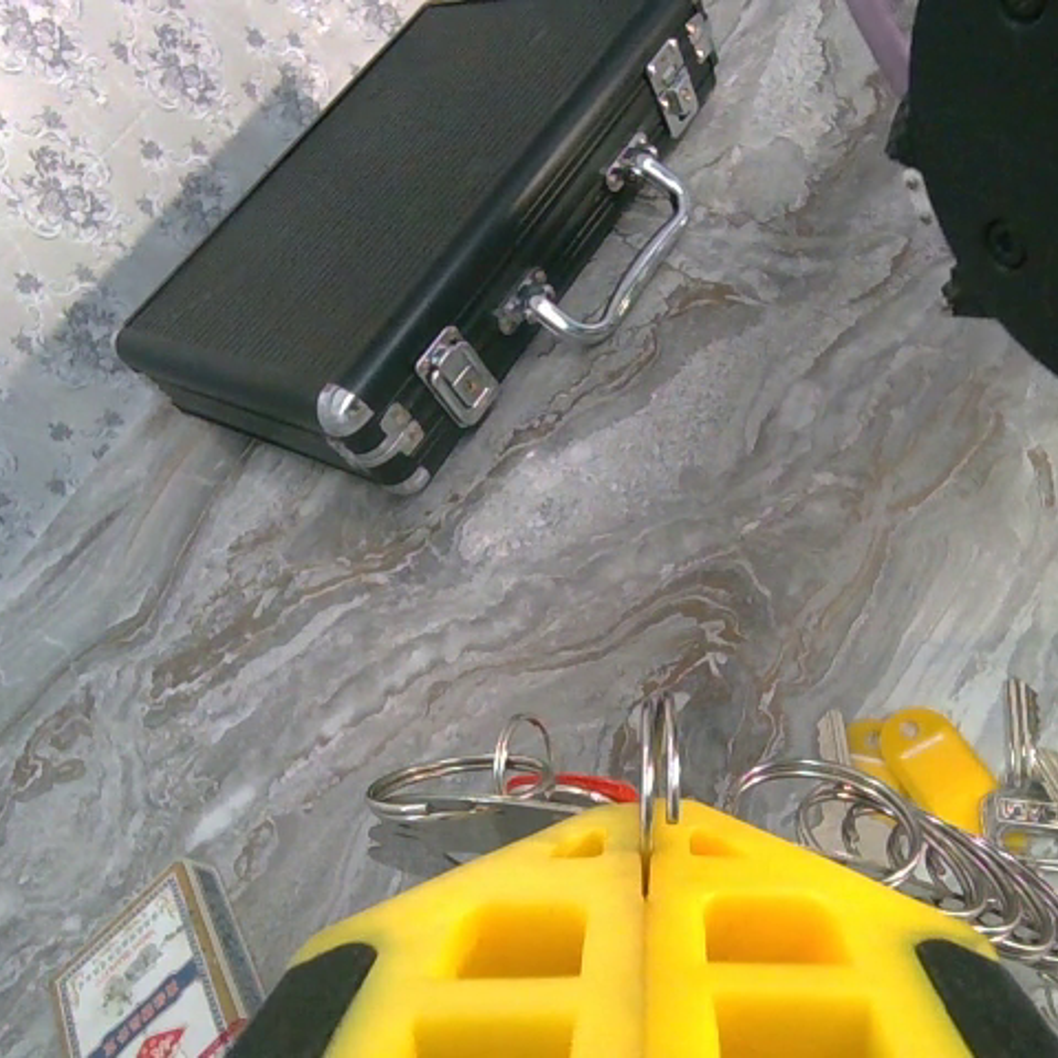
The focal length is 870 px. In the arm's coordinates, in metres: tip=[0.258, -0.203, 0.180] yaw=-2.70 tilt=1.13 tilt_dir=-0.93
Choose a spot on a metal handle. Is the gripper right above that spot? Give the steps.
Metal handle: at (640, 164)
Going straight down, the gripper lands at: (894, 1033)
Gap right in the picture ≈ -0.048 m
Gap up in the picture ≈ 0.360 m
Picture right, in the arm's axes = (cos(yaw), sin(yaw)) = (cos(-2.70), sin(-2.70)) = (-0.904, -0.427)
Picture up, in the arm's axes = (-sin(yaw), cos(yaw)) = (0.427, -0.904)
Move = gap right × picture right + gap up × picture up = -0.048 × (-0.904, -0.427) + 0.360 × (0.427, -0.904) = (0.197, -0.305) m
New position = tip + move = (0.258, -0.203) + (0.197, -0.305) = (0.455, -0.508) m
Length of the move = √(0.197² + (-0.305)²) = 0.363 m
Lined up (within 0.02 m)? 0.363 ≥ 0.02, so no
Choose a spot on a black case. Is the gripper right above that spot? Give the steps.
Black case: at (349, 320)
Going straight down, the gripper lands at: (894, 1033)
Gap right in the picture ≈ -0.167 m
Gap up in the picture ≈ 0.262 m
Picture right, in the arm's axes = (cos(yaw), sin(yaw)) = (cos(-2.70), sin(-2.70)) = (-0.904, -0.427)
Picture up, in the arm's axes = (-sin(yaw), cos(yaw)) = (0.427, -0.904)
Move = gap right × picture right + gap up × picture up = -0.167 × (-0.904, -0.427) + 0.262 × (0.427, -0.904) = (0.263, -0.166) m
New position = tip + move = (0.258, -0.203) + (0.263, -0.166) = (0.521, -0.369) m
Length of the move = √(0.263² + (-0.166)²) = 0.311 m
Lined up (within 0.02 m)? 0.311 ≥ 0.02, so no
